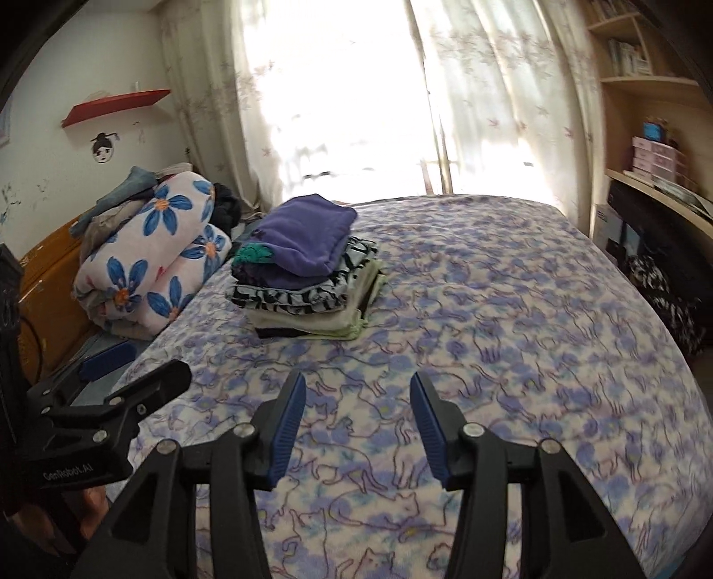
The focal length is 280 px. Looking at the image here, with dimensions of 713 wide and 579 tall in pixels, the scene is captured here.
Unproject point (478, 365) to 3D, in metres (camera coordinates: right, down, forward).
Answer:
(0.220, 0.109, 0.456)

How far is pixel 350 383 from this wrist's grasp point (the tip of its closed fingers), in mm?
366

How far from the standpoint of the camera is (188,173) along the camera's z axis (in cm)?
84.8

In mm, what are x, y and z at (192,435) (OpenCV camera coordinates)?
(-314, 245, 406)

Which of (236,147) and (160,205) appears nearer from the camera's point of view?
(160,205)

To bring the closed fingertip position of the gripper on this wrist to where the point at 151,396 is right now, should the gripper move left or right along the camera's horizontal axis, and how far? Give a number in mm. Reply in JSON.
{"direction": "left", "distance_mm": 99}

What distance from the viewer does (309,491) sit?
31.3 cm

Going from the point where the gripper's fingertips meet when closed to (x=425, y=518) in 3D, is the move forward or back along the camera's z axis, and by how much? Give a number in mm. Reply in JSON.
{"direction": "forward", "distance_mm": 127}

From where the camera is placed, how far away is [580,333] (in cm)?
43.7

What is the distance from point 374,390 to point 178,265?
0.823 m

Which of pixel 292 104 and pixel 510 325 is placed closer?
pixel 510 325

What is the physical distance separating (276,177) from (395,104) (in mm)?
785

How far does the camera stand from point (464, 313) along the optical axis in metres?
0.571

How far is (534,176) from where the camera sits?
1.103 meters

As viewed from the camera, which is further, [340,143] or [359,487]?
[340,143]

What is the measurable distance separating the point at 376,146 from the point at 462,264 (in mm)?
918

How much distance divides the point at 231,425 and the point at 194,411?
0.345 ft

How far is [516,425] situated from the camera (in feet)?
1.118

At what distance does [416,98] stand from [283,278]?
3.731ft

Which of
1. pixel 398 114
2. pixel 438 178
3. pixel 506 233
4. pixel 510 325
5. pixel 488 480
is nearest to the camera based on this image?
pixel 488 480

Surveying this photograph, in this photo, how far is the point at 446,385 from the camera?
0.436 m

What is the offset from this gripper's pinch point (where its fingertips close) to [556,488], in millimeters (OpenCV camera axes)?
(63, 22, -74)

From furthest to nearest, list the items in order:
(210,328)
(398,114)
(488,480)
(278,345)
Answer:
1. (398,114)
2. (210,328)
3. (278,345)
4. (488,480)

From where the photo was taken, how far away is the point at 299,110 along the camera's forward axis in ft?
3.862

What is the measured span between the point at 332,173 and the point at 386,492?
1.499 meters

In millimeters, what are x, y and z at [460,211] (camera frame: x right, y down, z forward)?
(430, -398, 1041)

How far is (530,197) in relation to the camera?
116.3 centimetres
